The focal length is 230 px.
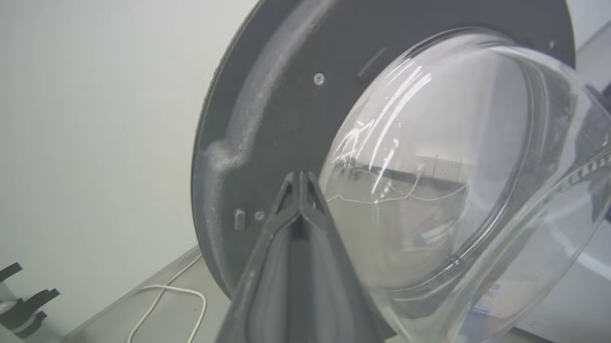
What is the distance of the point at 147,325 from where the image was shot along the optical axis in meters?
0.641

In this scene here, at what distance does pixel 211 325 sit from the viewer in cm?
62.8

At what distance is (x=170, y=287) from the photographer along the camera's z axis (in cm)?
71.2

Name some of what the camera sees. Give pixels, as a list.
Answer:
- white cable (167, 287)

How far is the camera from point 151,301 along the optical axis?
0.710 meters

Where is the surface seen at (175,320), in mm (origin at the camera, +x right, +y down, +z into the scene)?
(-358, 441, 648)

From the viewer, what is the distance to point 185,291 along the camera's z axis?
2.366 ft

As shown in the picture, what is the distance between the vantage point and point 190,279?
767 mm

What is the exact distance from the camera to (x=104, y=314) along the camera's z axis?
0.674 metres

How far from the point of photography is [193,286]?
74.3 cm
